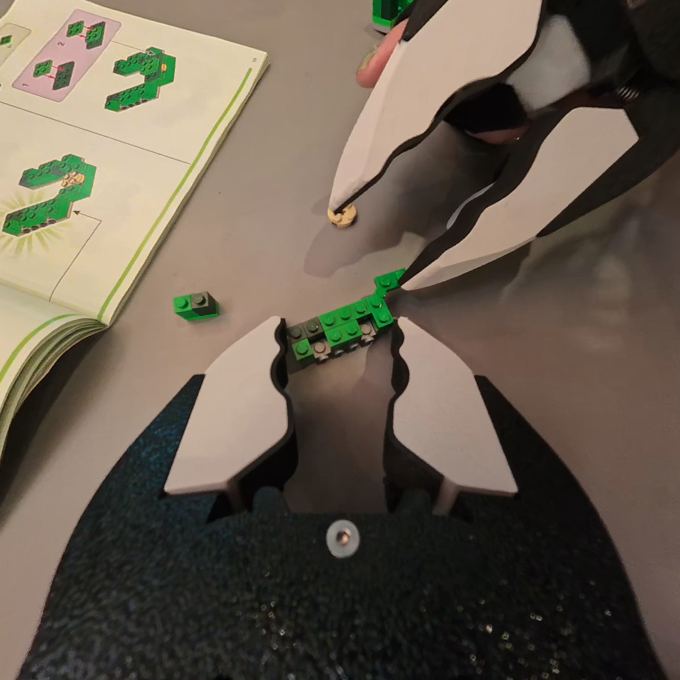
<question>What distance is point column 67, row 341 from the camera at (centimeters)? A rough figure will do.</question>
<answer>The depth is 12 cm.</answer>
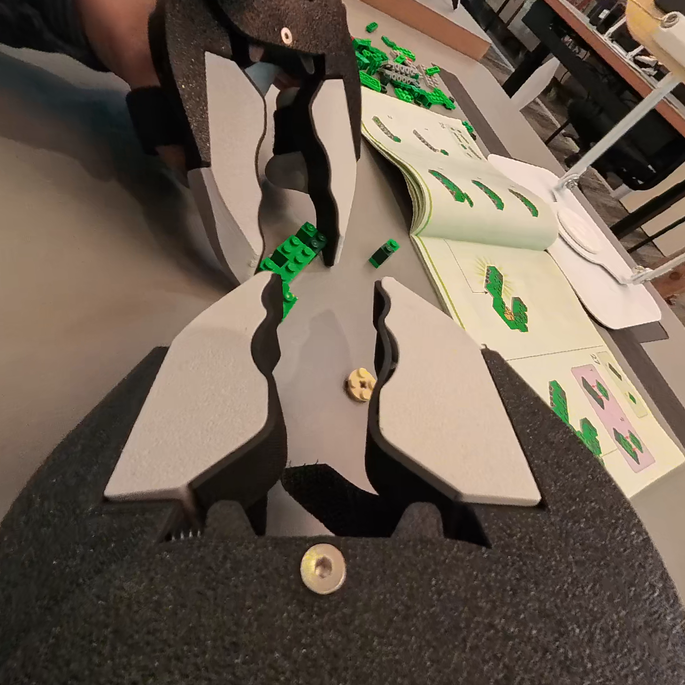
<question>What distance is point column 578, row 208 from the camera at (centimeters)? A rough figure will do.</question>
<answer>The depth is 47 cm.</answer>
